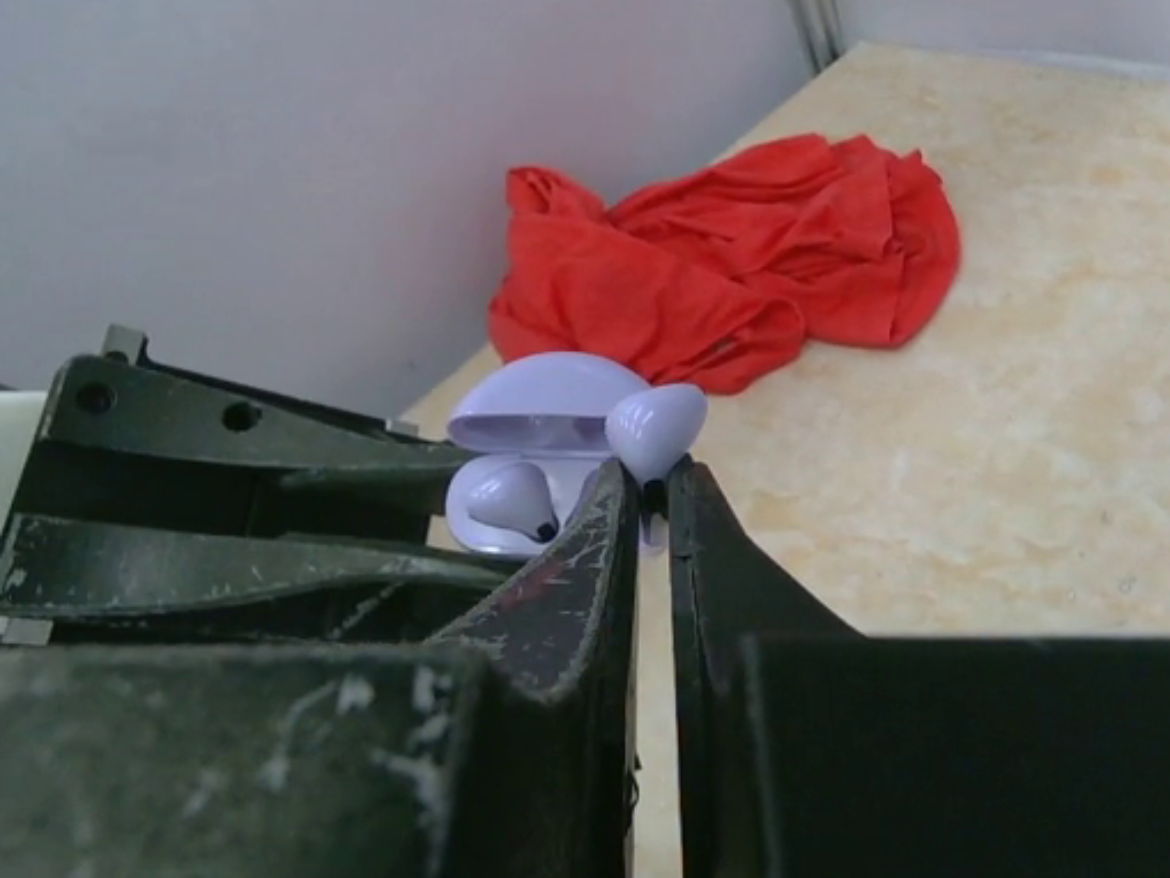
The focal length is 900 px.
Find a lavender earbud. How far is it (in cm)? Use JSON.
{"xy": [513, 495], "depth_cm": 17.9}
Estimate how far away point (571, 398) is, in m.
0.178
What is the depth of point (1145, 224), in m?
0.579
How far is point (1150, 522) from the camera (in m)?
0.435
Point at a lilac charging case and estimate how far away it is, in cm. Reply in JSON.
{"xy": [539, 410], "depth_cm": 17.7}
